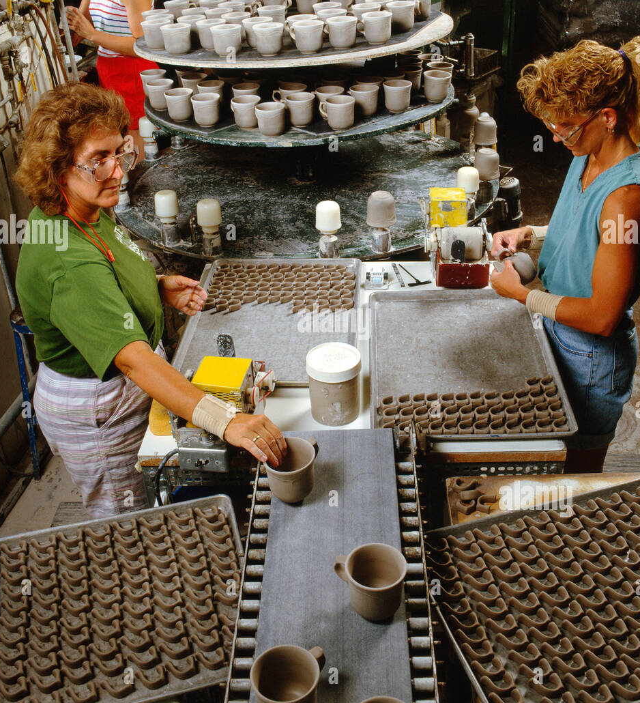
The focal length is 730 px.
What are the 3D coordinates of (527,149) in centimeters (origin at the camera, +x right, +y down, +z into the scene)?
(210, -204, 735)

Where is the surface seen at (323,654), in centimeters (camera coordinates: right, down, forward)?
(1, 56, 135)

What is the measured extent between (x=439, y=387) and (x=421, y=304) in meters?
0.49

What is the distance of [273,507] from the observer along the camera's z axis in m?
1.74

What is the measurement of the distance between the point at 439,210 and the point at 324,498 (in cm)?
152

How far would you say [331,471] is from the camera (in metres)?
1.83

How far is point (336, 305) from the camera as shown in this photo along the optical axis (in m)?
2.74

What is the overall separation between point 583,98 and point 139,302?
56.3 inches

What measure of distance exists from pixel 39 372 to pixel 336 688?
1560 millimetres

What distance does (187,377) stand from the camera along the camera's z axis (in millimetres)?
2417

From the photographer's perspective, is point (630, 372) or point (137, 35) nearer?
point (630, 372)

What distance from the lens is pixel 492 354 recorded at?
2.46 m

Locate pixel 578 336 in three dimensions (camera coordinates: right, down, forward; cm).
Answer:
(84, -5, 235)

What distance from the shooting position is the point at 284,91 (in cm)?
328

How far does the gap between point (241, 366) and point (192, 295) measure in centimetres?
73

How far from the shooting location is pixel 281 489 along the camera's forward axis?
5.65 ft

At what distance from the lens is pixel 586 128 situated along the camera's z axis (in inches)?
83.0

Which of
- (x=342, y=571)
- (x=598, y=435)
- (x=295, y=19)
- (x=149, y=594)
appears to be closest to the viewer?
(x=342, y=571)

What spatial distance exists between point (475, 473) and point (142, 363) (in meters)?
1.02

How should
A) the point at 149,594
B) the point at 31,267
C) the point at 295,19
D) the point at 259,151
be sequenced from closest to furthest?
the point at 149,594, the point at 31,267, the point at 295,19, the point at 259,151

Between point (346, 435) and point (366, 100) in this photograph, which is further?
point (366, 100)

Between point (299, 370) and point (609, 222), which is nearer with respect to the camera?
point (609, 222)

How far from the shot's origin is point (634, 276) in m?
2.08
